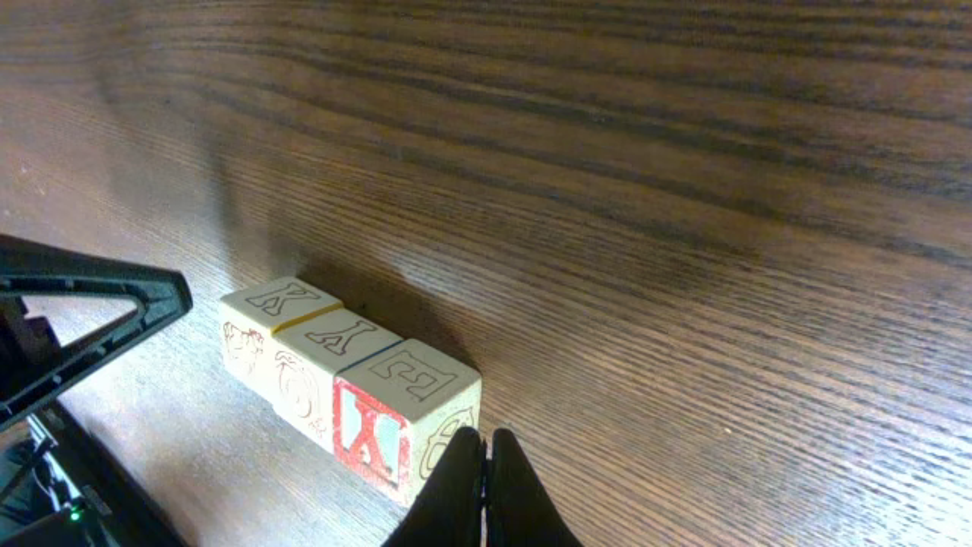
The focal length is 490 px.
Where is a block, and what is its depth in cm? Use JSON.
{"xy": [406, 394], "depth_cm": 13.4}
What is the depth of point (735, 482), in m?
0.112
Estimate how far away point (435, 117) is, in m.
0.139
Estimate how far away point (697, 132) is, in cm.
10.0
